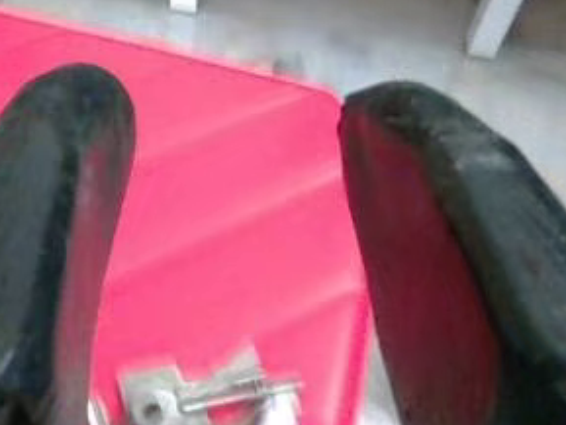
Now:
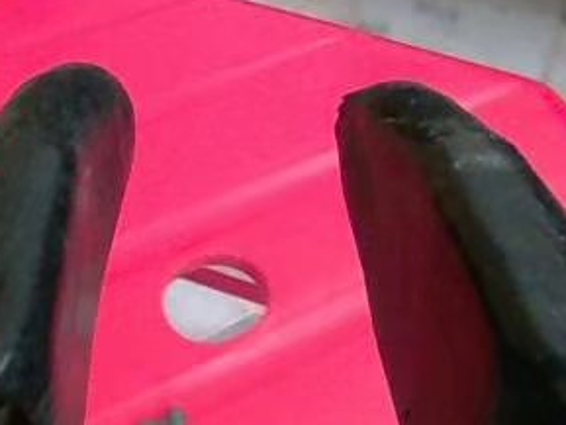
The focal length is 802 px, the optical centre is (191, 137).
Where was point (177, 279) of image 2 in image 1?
hidden
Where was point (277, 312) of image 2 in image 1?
hidden
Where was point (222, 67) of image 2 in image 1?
hidden
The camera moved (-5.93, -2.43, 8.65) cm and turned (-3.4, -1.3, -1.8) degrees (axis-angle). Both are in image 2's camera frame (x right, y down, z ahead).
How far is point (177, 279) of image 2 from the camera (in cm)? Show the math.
In image 1: hidden, so can't triangulate
Estimated depth ≈ 24.5 cm
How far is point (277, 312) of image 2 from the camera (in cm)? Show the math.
In image 1: hidden, so can't triangulate
Estimated depth ≈ 23.6 cm
